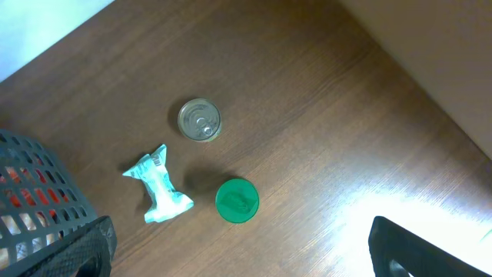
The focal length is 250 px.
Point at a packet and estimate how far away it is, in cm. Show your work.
Location: (171, 203)
Opposite edges: (142, 157), (171, 217)
Size in the image = √((171 − 142)² + (217 − 157)²) = 67 px
True size ≈ 11.4 cm
Depth = focal length × true size / size in the image = 250 × 11.4 / 67 = 42.5 cm
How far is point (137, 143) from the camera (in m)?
0.463
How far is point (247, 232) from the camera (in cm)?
44.3
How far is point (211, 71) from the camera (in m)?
0.484
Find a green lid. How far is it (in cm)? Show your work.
Location: (236, 198)
Opposite edges: (237, 178), (237, 222)
Size in the image = 222 − 178 = 44 px
True size ≈ 6.4 cm
Depth = focal length × true size / size in the image = 250 × 6.4 / 44 = 36.4 cm
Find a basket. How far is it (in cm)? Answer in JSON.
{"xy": [47, 210], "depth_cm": 32.9}
